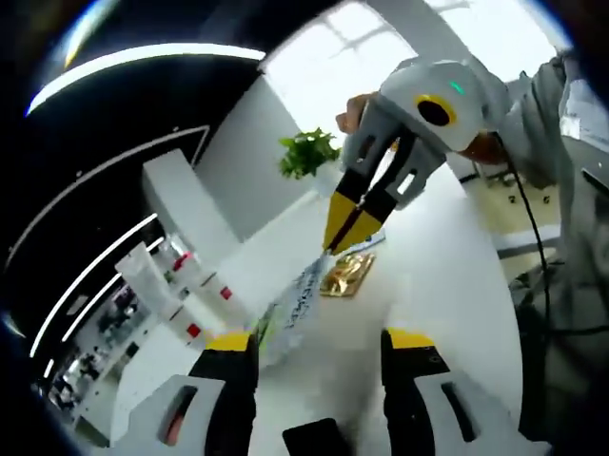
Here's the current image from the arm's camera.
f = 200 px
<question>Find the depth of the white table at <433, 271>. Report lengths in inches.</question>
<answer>5.6 inches</answer>
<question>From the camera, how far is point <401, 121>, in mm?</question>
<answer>131 millimeters</answer>
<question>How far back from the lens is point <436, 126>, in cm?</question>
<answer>10.7 centimeters</answer>
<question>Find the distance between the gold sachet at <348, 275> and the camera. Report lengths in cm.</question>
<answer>21.1 centimeters</answer>
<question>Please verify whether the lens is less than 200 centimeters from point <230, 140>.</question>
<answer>no</answer>
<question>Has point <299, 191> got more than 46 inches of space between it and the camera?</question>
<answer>yes</answer>
